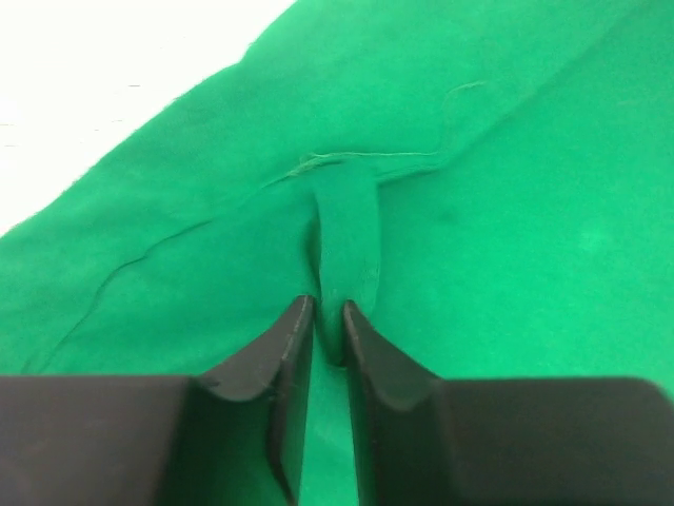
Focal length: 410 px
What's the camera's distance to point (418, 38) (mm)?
174mm
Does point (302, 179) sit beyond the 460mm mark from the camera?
Nope
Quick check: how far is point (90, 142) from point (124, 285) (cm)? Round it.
7cm
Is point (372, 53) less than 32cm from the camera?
Yep
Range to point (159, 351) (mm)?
197mm
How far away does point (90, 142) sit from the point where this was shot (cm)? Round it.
19cm
